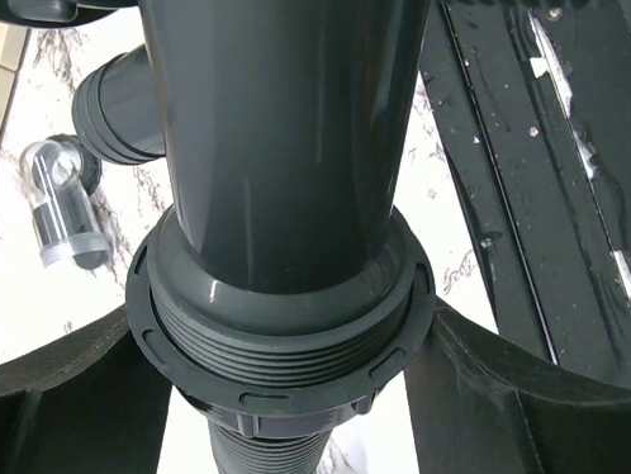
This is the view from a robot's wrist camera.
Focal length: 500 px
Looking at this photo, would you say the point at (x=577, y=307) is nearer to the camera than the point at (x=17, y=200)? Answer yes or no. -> yes
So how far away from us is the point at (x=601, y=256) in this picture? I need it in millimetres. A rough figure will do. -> Roughly 376 mm from the viewpoint.
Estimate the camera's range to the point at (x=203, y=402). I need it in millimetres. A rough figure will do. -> 99 mm, roughly.
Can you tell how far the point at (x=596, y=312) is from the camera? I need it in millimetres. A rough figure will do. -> Maybe 375 mm.
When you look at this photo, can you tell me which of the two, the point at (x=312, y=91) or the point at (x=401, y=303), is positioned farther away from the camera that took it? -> It would be the point at (x=401, y=303).
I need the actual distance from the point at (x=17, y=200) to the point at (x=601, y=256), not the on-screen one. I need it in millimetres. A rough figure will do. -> My estimate is 536 mm.
